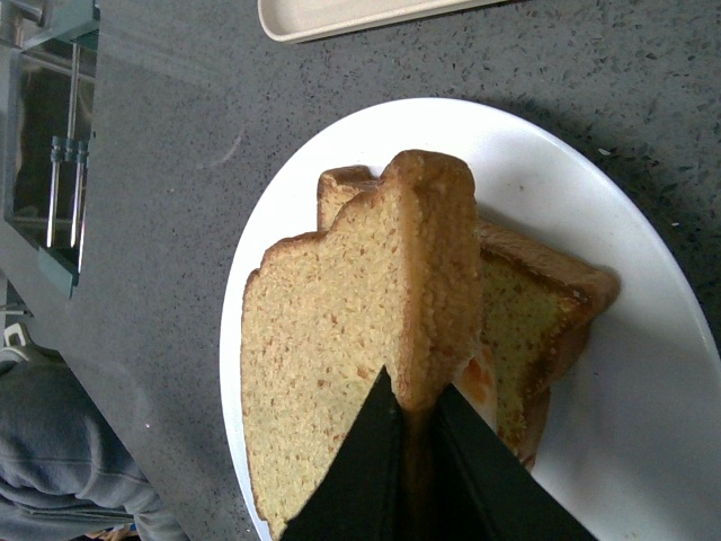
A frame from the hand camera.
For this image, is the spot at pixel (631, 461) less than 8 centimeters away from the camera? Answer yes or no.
no
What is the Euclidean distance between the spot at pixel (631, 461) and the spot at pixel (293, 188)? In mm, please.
170 millimeters
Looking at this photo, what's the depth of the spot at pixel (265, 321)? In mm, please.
162 millimeters
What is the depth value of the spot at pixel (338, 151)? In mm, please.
193 millimeters
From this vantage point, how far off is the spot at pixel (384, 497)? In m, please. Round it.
0.06 meters
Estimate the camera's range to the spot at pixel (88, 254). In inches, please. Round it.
22 inches
